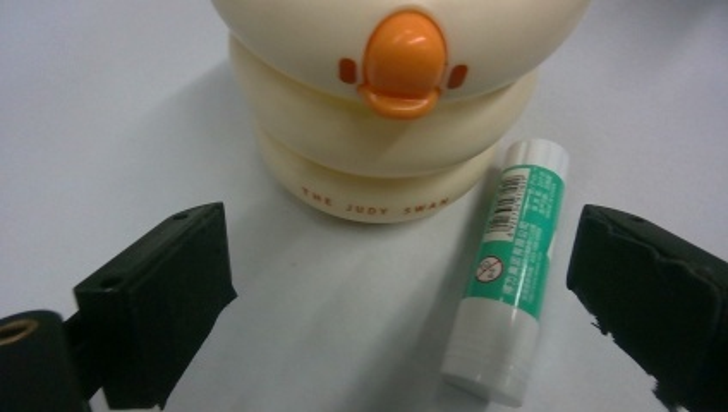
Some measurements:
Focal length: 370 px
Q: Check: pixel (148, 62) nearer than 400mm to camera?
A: Yes.
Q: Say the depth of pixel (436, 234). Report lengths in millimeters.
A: 152mm.
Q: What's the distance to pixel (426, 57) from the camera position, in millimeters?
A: 70mm.
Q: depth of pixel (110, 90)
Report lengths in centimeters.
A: 17.7cm.
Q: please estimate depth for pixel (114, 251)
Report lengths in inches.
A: 5.5in.
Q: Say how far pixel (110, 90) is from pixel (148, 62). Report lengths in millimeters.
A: 23mm.
